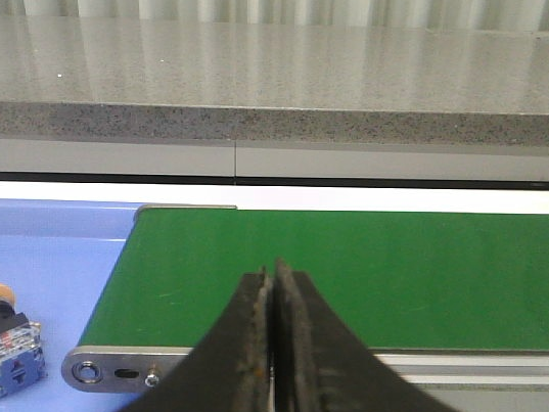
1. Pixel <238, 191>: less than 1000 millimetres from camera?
Yes.
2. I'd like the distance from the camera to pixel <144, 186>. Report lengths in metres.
About 0.581 metres.
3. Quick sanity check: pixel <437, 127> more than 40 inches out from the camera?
No.
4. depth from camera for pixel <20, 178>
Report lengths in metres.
About 0.592 metres.
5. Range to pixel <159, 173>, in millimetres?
About 594 millimetres.
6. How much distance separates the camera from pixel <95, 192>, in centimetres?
About 56.4 centimetres.
